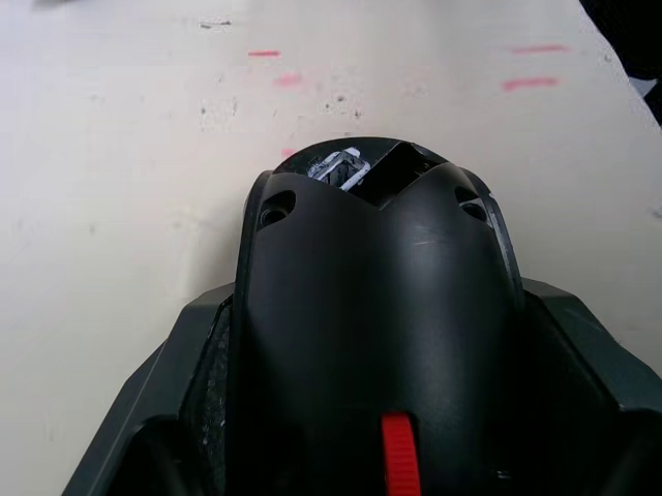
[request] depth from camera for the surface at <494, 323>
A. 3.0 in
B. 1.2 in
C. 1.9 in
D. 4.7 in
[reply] A
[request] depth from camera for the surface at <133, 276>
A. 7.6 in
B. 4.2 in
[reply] B
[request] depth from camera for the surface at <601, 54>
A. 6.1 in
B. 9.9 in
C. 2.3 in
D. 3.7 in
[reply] A
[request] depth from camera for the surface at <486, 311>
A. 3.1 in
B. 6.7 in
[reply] A
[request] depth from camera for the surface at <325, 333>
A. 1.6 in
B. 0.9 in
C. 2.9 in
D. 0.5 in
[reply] C
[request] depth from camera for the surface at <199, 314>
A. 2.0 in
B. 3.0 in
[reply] B
